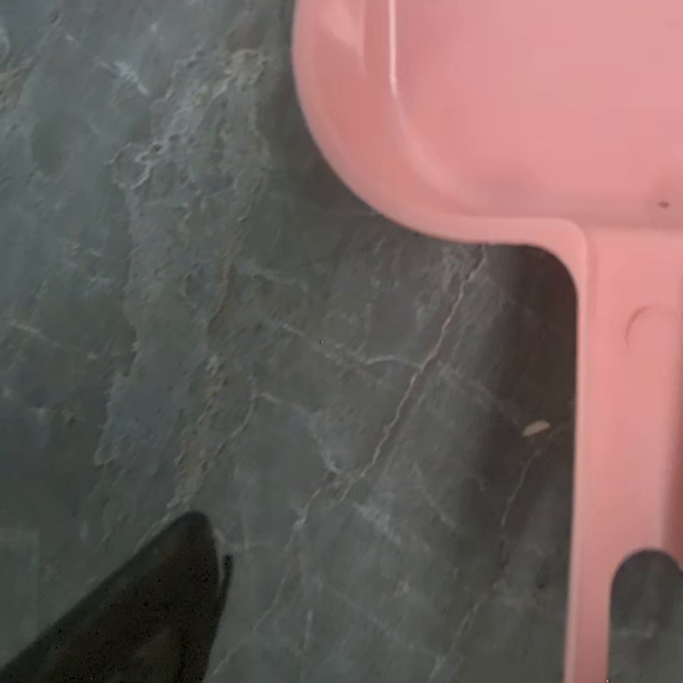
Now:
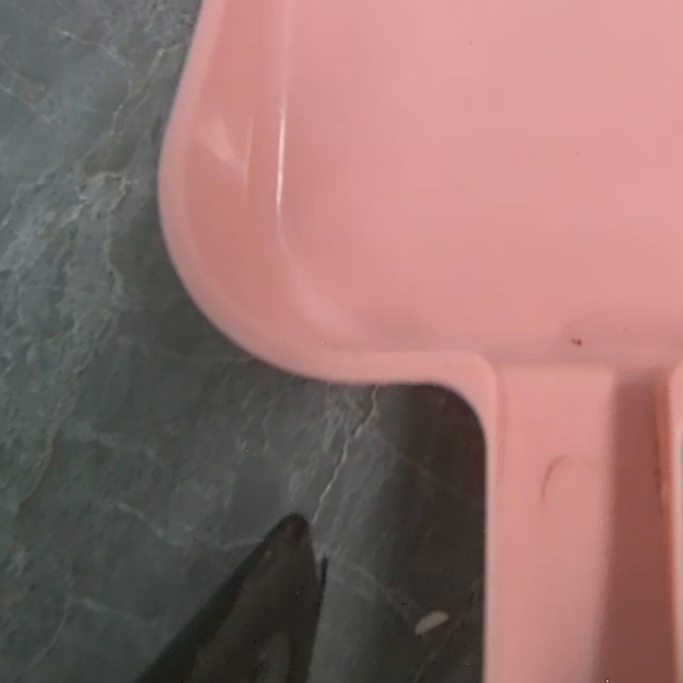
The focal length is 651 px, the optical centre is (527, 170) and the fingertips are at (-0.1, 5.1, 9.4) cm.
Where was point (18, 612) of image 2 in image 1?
[218, 399]
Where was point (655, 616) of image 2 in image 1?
out of view
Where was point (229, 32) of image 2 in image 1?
out of view
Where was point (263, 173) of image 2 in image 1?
[377, 44]
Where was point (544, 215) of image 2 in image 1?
[637, 88]
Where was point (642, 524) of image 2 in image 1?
out of view
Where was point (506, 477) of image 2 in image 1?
[594, 327]
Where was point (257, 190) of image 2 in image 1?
[373, 60]
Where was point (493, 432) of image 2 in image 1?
[584, 289]
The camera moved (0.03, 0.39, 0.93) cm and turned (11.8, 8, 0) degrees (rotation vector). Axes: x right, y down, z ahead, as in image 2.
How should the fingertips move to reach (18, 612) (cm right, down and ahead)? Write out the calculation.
Same point in image 1: (218, 399)
Lens distortion: small
Without the rotation = (218, 399) rotated by (-11.8, -8, 0) degrees = (55, 594)
Shift in x = 55 - 18 = 37 px
Pixels from centre = 55 - 527 = -472 px
Depth = (focal length * move right - pixels from centre * move ahead) / shift = (651 * 0.03 - (-472) * 0.93) / 37 = (19.53 - (-438.96)) / 37 = 458.49 / 37 = 12.4 cm
Right of the camera ≈ -9.7 cm
Down from the camera ≈ 7.9 cm
From the fingertips = (right, down, depth) - fingertips = (-9.7, 7.9, 12.4) - (-0.1, 5.1, 9.4) = (-9.6, 2.8, 3.0) cm
If I closed now, would that point be between the fingertips? no
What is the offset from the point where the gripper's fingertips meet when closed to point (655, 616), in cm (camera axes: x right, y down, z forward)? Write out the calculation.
Same point in image 1: out of view, so can't triangulate
Estimated depth ≈ 8.1 cm
Right of the camera ≈ 1.6 cm
Down from the camera ≈ 5.2 cm
From the fingertips = (right, down, depth) - fingertips = (1.6, 5.2, 8.1) - (-0.1, 5.1, 9.4) = (1.7, 0.1, -1.3) cm
If I closed now, would that point be between the fingertips? yes
